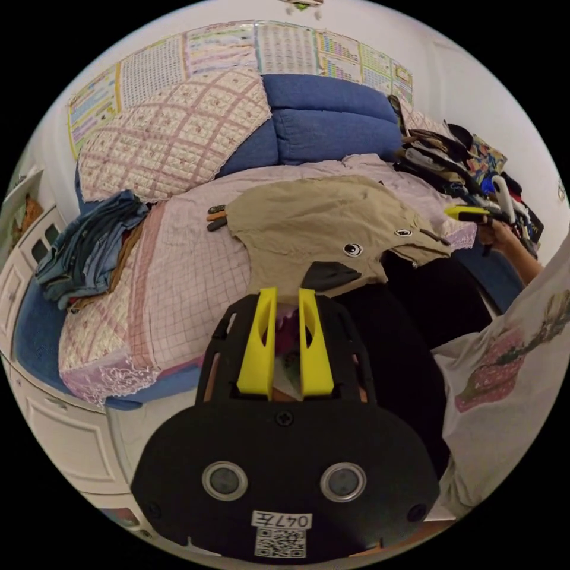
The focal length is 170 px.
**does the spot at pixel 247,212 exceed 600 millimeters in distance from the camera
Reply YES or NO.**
NO

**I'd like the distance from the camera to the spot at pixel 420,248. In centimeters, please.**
About 34.5 centimeters

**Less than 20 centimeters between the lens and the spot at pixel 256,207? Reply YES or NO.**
NO

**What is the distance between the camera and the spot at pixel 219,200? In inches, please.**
About 22.5 inches

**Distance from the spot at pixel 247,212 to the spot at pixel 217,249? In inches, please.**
About 6.9 inches

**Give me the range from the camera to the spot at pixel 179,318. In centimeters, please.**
About 29.1 centimeters

